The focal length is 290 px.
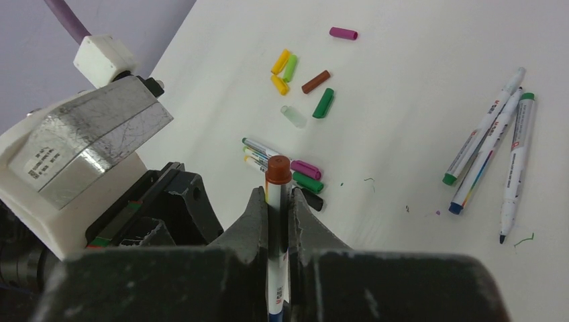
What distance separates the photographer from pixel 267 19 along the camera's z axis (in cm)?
51.7

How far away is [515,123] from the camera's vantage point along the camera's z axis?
257 millimetres

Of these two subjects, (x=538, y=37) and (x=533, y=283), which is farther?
(x=538, y=37)

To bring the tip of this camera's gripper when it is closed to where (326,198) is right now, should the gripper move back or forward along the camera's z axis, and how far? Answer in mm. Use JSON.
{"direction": "forward", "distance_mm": 176}

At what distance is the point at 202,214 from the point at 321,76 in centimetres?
28.5

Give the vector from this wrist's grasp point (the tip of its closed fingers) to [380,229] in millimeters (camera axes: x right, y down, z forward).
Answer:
(97, 49, 133)

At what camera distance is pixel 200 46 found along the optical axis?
60.8 cm

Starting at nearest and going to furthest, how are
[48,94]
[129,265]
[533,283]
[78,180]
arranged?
[129,265]
[78,180]
[533,283]
[48,94]

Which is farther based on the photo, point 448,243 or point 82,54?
point 448,243

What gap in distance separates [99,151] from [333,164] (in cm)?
27.4

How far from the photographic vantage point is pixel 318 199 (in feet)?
1.057

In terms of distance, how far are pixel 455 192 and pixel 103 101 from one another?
27.6 cm

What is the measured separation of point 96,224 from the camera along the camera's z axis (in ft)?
0.406

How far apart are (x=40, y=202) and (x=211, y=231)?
0.270ft

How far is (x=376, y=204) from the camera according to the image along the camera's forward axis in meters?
0.294

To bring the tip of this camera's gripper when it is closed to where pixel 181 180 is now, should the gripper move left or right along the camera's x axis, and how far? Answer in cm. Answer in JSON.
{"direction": "left", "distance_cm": 5.3}

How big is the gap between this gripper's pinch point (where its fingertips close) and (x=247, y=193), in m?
0.245

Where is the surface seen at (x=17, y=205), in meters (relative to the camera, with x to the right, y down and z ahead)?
(-0.092, 0.015, 0.100)

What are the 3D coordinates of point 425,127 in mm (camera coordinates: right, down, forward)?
(147, -36, 297)

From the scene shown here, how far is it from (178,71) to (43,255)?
53.9cm

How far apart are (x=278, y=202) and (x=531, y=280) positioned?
22.2 centimetres

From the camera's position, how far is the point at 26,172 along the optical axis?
0.095 meters

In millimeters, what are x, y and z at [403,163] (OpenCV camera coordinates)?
(123, 1, 295)

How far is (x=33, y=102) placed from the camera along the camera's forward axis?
1.904ft

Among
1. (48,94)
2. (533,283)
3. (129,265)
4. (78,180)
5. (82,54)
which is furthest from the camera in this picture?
(48,94)

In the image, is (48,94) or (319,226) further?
(48,94)

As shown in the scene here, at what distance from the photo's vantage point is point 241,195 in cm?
39.3
